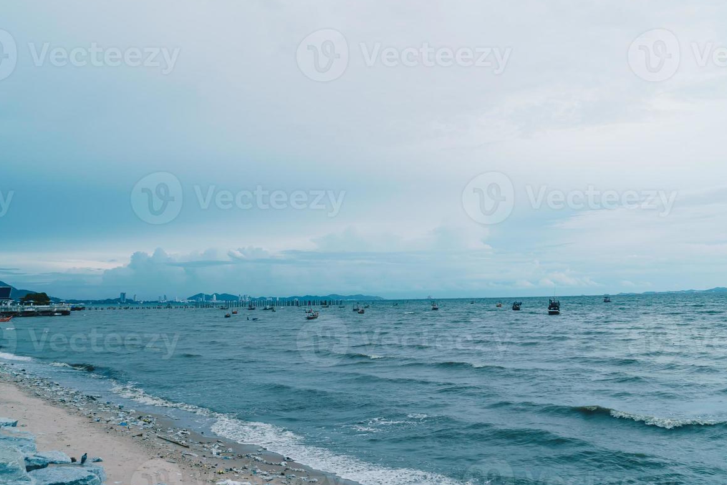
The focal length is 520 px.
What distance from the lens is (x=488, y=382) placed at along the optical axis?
26.0m

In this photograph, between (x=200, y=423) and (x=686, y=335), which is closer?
(x=200, y=423)

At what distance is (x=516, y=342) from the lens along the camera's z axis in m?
46.6

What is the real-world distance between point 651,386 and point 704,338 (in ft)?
90.2

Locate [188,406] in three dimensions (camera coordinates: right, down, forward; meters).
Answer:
(-7.33, 6.87, 22.13)

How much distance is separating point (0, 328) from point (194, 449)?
268ft

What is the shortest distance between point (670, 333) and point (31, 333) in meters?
74.5

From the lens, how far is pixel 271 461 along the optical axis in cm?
1476

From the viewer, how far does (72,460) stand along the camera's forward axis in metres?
10.7

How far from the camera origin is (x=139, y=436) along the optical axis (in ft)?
53.6

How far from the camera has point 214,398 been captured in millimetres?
23906

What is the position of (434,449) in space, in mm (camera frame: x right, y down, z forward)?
(2144, 6194, 15845)

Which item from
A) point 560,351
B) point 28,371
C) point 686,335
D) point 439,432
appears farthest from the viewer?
point 686,335

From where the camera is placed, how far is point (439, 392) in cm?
2403

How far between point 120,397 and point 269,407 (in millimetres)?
7578

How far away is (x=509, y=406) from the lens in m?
20.8

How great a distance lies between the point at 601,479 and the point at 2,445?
13.3m

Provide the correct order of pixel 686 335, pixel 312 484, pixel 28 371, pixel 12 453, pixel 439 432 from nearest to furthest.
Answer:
pixel 12 453 < pixel 312 484 < pixel 439 432 < pixel 28 371 < pixel 686 335

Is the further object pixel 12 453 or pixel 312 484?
pixel 312 484

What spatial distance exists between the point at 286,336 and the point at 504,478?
164 ft

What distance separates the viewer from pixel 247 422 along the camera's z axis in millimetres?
19417

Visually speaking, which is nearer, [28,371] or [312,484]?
[312,484]

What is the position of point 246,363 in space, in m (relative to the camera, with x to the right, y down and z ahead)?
(-7.94, 8.20, 35.68)
